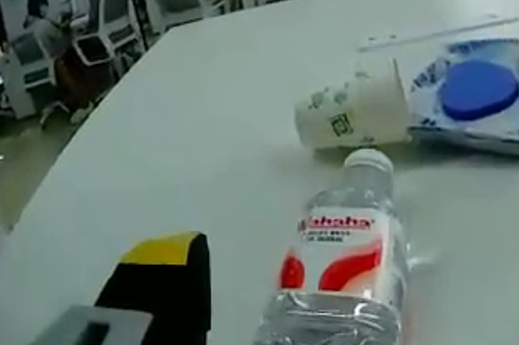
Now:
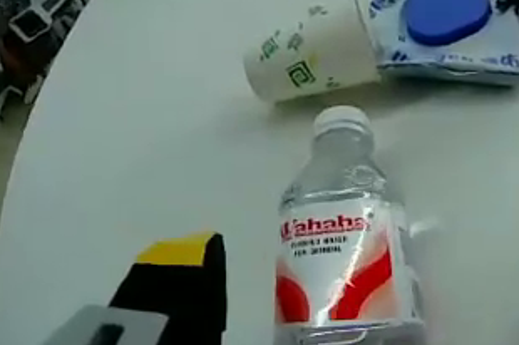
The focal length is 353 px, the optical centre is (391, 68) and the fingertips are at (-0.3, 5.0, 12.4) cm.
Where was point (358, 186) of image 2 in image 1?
[370, 202]
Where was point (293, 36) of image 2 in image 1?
[339, 93]
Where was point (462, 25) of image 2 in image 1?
[490, 104]
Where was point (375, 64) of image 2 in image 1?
[407, 125]
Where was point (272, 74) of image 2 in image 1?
[316, 121]
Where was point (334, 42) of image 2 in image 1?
[373, 102]
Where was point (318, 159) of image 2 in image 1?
[342, 183]
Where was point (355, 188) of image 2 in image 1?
[367, 203]
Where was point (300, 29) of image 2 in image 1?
[346, 88]
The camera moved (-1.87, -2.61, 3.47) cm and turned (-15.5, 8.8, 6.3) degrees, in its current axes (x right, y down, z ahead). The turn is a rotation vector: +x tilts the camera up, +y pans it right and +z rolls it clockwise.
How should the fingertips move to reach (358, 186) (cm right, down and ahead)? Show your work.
Same point in image 1: (370, 202)
Lens distortion: small
With the camera's turn undone = (370, 202) rotated by (15.5, -8.8, -6.3) degrees = (327, 106)
Parallax in y = 106 - 186 = -80 px
Pixels from centre = 106 - 68 = 38 px
Depth = (focal length · move down - pixels from centre · move ahead) / parallax = (353 · (-2.61) - 38 · 3.47) / (-80) = (-921.33 - 131.86) / (-80) = -1053.19 / (-80) = 13.2 cm
Right of the camera = (x - centre x) · depth / focal length = (358 - 391) · 13.2 / 353 = -1.2 cm
Down from the camera = (y - centre y) · depth / focal length = (186 - 68) · 13.2 / 353 = 4.4 cm
Offset = (right, down, depth) - fingertips = (-1.2, 4.4, 13.2) - (-0.3, 5.0, 12.4) = (-0.9, -0.6, 0.8) cm
Would the fingertips close on that exact spot? maybe
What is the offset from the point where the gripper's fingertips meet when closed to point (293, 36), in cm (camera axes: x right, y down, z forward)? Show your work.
Same point in image 1: (339, 93)
Lens distortion: small
With the camera's turn undone = (339, 93) rotated by (15.5, -8.8, -6.3) degrees = (278, 5)
Parallax in y = 5 - 36 = -31 px
Pixels from centre = 5 - 68 = -63 px
Depth = (focal length · move down - pixels from centre · move ahead) / parallax = (353 · (-2.61) - (-63) · 3.47) / (-31) = (-921.33 - (-218.61)) / (-31) = -702.72 / (-31) = 22.7 cm
Right of the camera ≈ -6.4 cm
Down from the camera ≈ -2.2 cm
Offset = (right, down, depth) - fingertips = (-6.4, -2.2, 22.7) - (-0.3, 5.0, 12.4) = (-6.1, -7.2, 10.3) cm
Would the fingertips close on that exact spot? no
